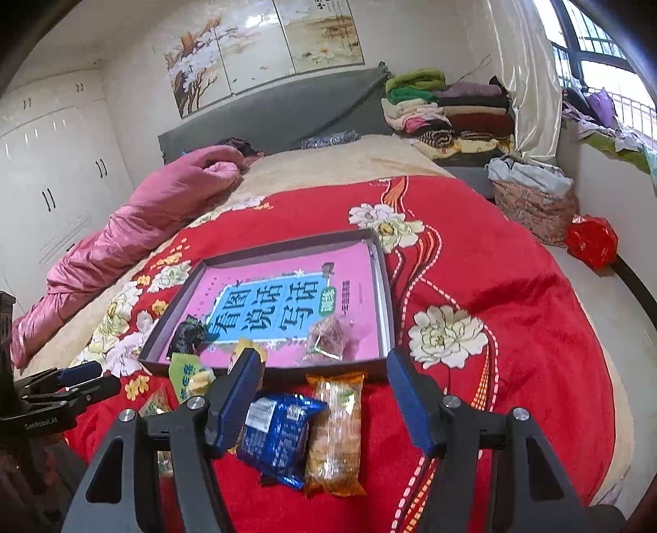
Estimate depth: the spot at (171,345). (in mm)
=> Roughly 260 mm from the viewpoint.
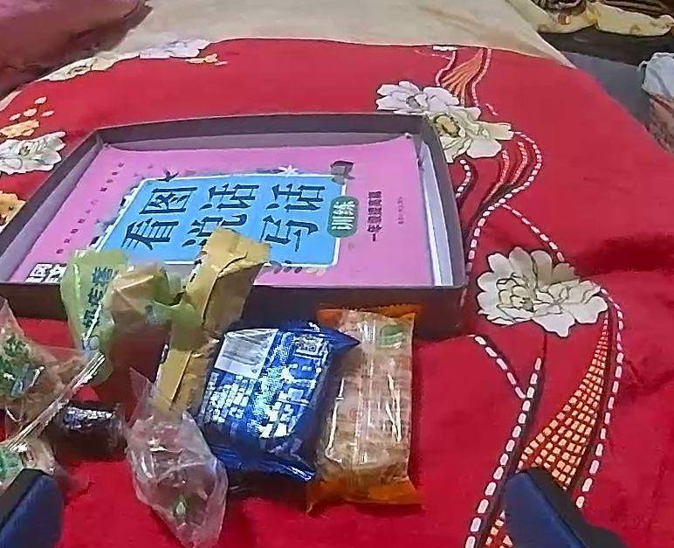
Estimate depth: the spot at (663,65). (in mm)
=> Roughly 1288 mm from the viewpoint.
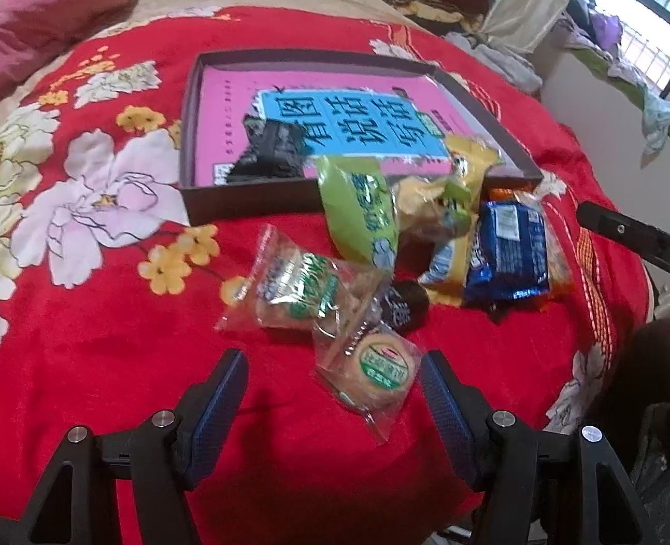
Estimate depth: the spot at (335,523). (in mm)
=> Roughly 117 mm from the viewpoint.
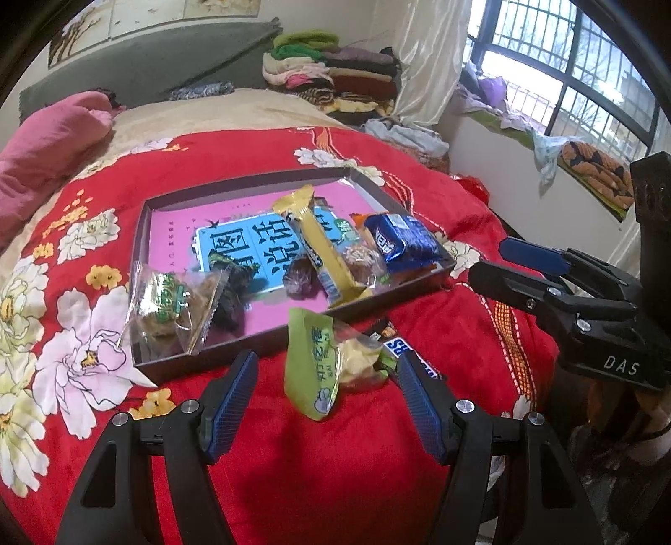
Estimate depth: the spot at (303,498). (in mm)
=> Roughly 123 mm from the viewpoint.
